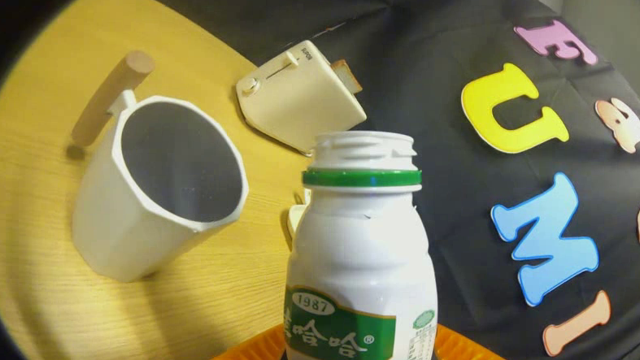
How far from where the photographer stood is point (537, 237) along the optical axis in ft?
1.737

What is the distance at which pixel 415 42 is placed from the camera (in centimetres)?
82.1

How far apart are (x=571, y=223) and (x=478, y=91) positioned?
54.8 centimetres

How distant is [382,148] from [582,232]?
0.841 metres

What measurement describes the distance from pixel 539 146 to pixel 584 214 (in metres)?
0.278

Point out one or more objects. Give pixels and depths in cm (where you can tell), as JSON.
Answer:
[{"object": "toaster", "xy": [298, 94], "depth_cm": 42.3}, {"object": "uncapped bottle", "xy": [360, 273], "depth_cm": 6.9}, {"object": "white cup", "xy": [154, 187]}, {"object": "table", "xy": [80, 322]}]

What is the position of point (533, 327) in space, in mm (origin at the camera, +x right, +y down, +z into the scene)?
(596, 464, 459)

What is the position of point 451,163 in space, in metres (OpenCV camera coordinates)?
(0.358, -0.061, 0.672)

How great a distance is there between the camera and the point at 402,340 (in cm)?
6.6

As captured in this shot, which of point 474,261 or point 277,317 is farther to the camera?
point 474,261

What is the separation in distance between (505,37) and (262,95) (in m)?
0.968

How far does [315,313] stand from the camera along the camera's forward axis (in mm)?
71

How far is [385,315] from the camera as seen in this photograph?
6.5cm

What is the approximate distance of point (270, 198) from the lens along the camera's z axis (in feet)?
1.425

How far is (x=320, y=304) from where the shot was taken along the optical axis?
0.071 meters

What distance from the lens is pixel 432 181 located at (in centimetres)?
67.9

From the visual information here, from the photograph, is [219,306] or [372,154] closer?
[372,154]

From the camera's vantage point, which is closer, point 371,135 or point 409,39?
point 371,135
